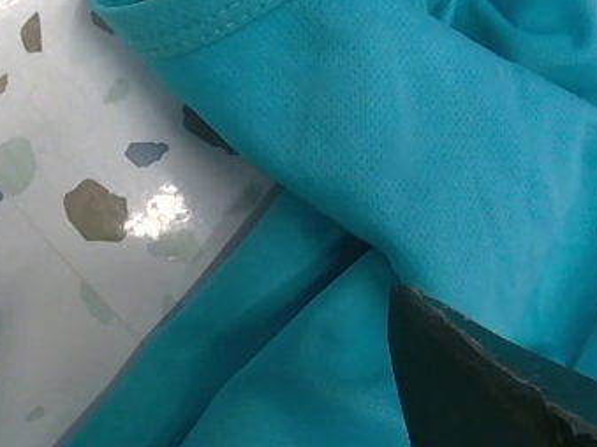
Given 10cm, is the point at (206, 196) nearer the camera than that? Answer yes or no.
no
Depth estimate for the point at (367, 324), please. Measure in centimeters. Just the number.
17.8
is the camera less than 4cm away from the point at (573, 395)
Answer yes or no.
no
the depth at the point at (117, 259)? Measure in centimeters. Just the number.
17.8
